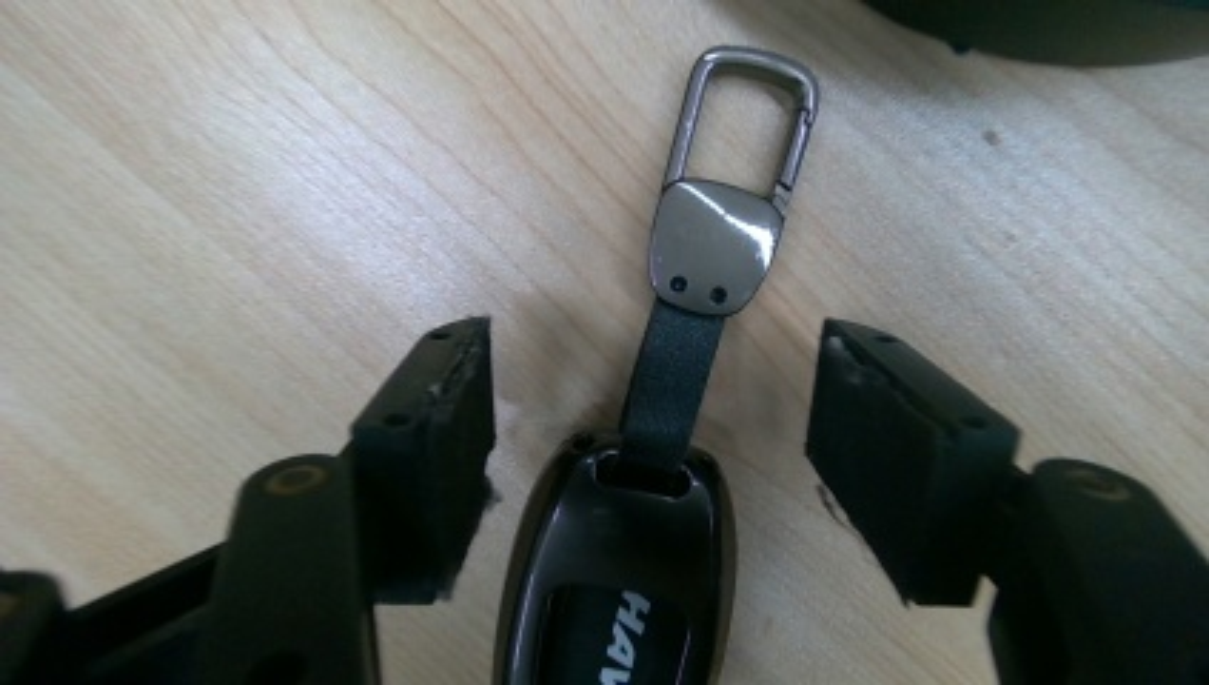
[INFO] the grey metal carabiner key clip at column 717, row 235 longest dimension: 4.4 centimetres
[INFO] grip width for the grey metal carabiner key clip at column 717, row 235: 2.1 centimetres
[INFO] depth to the grey metal carabiner key clip at column 717, row 235: 10.0 centimetres
